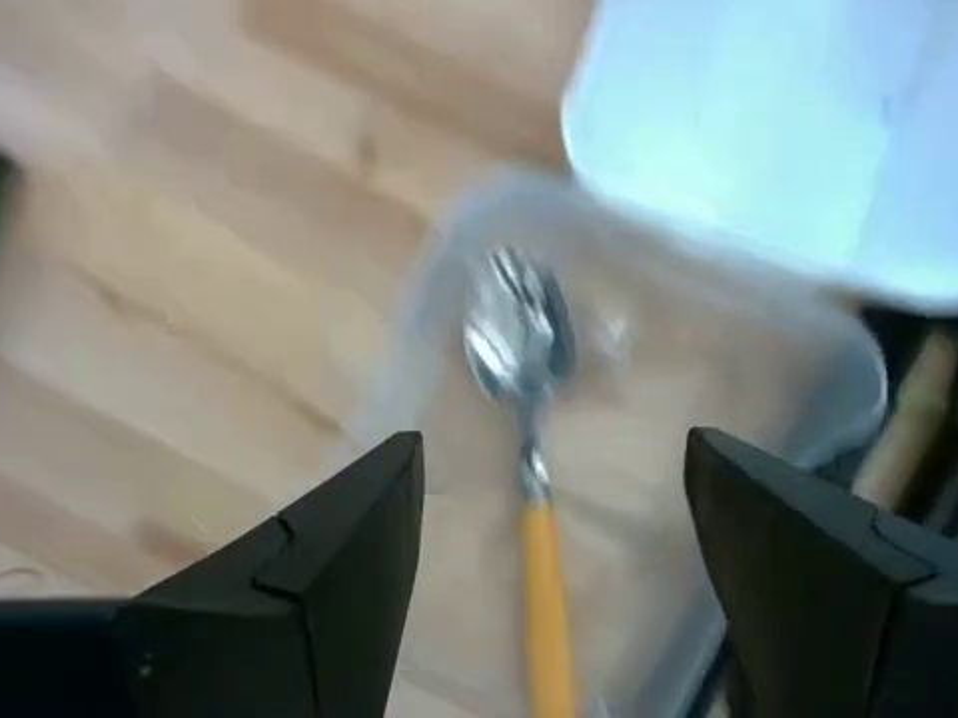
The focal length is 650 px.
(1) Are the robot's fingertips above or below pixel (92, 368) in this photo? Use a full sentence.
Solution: The robot's fingertips appear below pixel (92, 368) in the photo.
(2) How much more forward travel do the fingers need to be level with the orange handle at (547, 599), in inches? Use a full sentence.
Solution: The approach depth from the fingertips to the orange handle at (547, 599) is about 4.5 inches.
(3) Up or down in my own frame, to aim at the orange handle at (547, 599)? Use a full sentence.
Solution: To face the orange handle at (547, 599) head-on, the arm should shift in its camera frame down.
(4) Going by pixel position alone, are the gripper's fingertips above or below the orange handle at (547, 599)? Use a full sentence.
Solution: The gripper's fingertips appear above the orange handle at (547, 599) in the picture.
